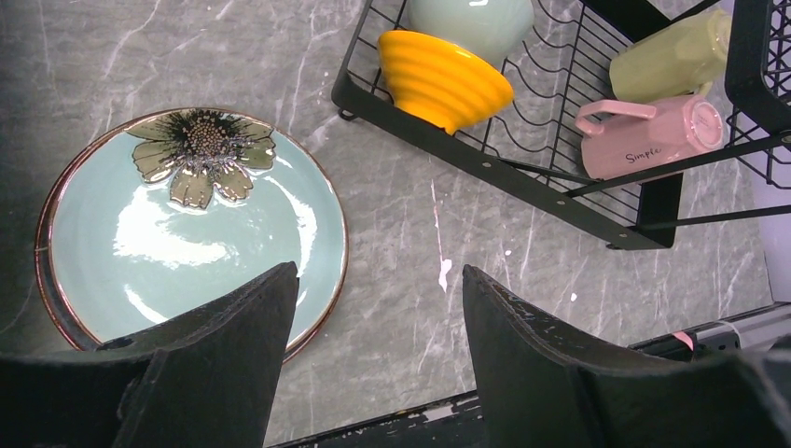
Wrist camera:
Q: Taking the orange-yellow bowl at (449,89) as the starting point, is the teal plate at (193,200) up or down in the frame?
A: down
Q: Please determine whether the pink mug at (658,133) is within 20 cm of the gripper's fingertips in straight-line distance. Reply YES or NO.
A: NO
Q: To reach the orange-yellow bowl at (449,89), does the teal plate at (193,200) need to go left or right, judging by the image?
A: right
